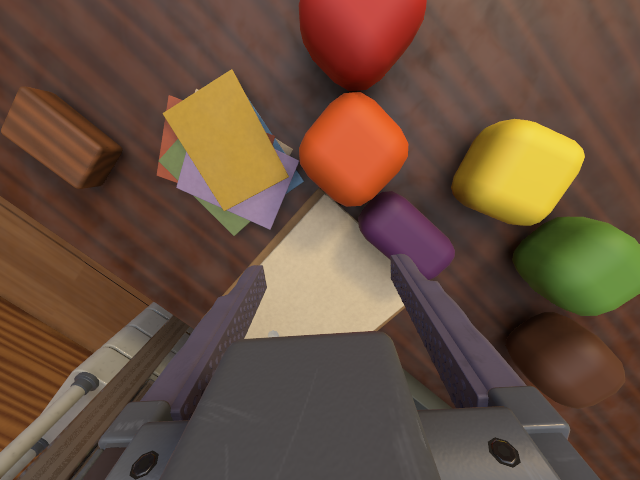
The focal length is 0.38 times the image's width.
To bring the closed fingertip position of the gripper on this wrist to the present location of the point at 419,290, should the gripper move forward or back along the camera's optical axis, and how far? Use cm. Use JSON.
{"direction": "back", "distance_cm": 4.8}

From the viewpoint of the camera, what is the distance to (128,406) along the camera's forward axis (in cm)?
7.1

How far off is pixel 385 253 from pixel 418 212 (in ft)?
0.18

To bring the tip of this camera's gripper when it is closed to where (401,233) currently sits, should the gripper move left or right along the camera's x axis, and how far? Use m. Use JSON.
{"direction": "right", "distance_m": 0.078}

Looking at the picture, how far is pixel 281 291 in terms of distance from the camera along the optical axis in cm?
34.5

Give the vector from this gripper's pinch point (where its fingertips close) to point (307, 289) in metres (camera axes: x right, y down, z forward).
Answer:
(-0.021, 0.045, 0.175)

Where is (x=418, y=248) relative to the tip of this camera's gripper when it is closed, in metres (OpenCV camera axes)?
(0.097, -0.012, 0.098)

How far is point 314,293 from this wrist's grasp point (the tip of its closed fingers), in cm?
18.4

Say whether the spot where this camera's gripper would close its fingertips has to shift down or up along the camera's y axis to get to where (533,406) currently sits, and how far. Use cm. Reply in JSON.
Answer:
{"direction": "down", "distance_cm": 2.0}

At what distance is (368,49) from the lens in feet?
0.63

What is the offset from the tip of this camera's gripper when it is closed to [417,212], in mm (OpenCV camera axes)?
(95, -49, 97)

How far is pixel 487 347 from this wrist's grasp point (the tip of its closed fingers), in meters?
0.10

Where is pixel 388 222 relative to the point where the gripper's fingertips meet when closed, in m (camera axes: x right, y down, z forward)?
(0.064, -0.038, 0.091)

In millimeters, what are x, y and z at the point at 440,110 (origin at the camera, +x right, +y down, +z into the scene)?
(130, -140, 278)

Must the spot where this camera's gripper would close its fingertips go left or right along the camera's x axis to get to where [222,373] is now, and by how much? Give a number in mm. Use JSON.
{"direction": "left", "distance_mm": 20}

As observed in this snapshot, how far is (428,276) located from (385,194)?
10.0 cm

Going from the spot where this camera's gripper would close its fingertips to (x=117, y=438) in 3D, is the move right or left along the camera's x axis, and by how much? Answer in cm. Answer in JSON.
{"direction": "left", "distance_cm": 5.4}

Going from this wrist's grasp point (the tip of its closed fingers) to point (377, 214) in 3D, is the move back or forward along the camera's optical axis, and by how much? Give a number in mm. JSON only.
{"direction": "forward", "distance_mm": 95}

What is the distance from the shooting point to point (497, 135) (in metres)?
0.24

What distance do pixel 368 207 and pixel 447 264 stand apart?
0.10 m
